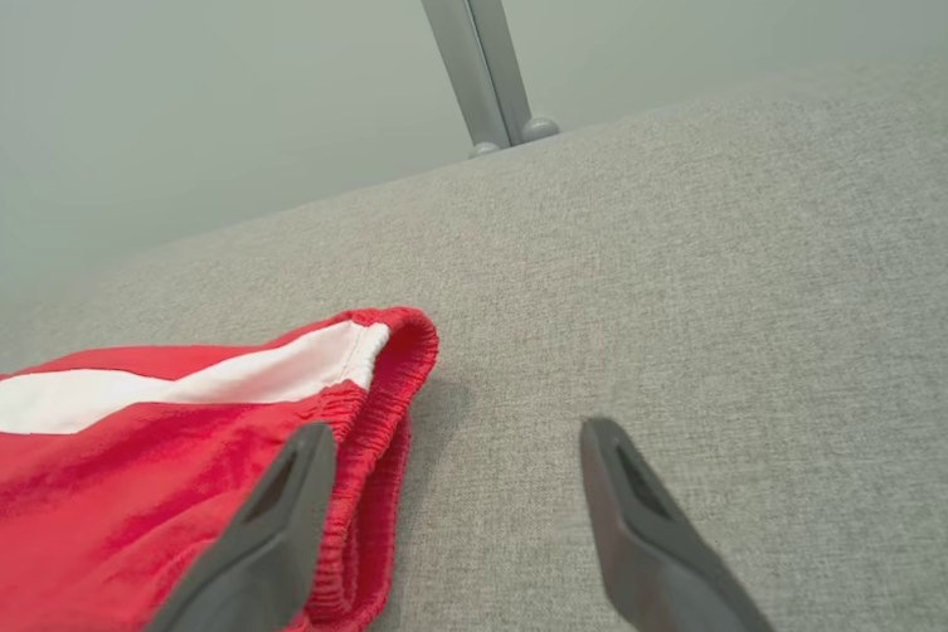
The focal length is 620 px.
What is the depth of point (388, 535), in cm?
18.4
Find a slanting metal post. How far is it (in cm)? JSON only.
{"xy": [470, 38], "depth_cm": 57.9}
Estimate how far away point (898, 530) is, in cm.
14.4
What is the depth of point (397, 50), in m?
0.595
